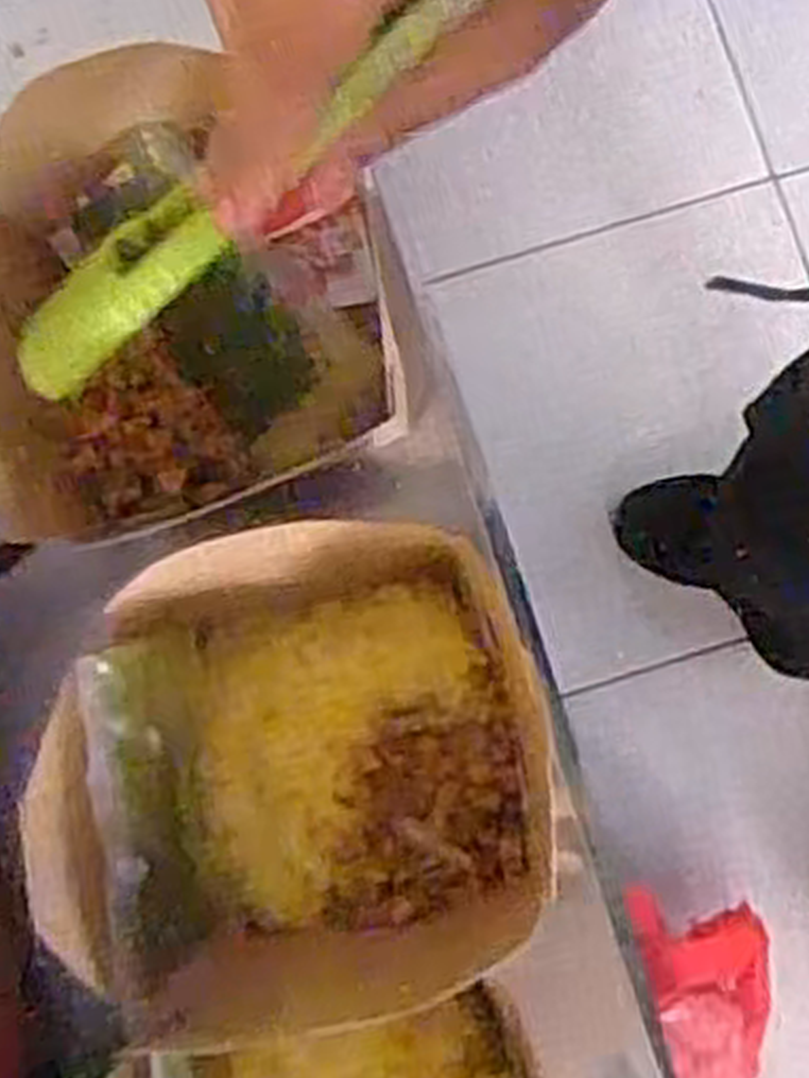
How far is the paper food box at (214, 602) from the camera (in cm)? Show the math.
Edges: (22, 797), (553, 797)
True size: about 14.6 cm
Size in pixels = 553 - 22 = 531 px
Focal length: about 1410 px
Depth = focal length * true size / size in pixels = 1410 * 14.6 / 531 = 38.8 cm
